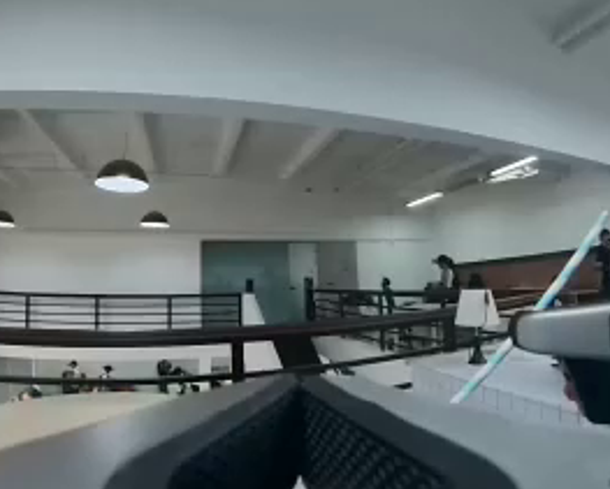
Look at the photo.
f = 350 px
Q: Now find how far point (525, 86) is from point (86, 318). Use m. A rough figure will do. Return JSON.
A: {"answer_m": 8.0}
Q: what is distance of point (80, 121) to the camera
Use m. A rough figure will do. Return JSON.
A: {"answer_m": 4.3}
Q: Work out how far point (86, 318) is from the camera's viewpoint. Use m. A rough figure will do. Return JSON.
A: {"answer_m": 6.4}
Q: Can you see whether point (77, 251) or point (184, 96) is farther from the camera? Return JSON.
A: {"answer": "point (77, 251)"}
